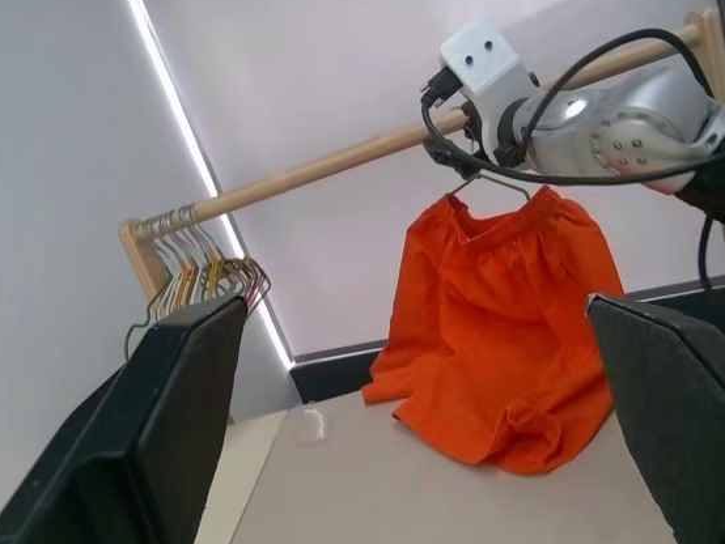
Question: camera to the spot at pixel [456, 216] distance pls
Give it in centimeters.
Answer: roughly 65.2 cm

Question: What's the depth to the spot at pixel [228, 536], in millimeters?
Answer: roughly 520 mm

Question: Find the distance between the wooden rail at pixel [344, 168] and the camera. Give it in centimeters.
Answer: roughly 70.4 cm

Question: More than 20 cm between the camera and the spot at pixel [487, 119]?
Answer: yes

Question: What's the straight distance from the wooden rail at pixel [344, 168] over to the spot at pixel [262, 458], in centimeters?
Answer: roughly 39.5 cm

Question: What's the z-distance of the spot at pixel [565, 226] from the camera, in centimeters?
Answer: roughly 54.3 cm

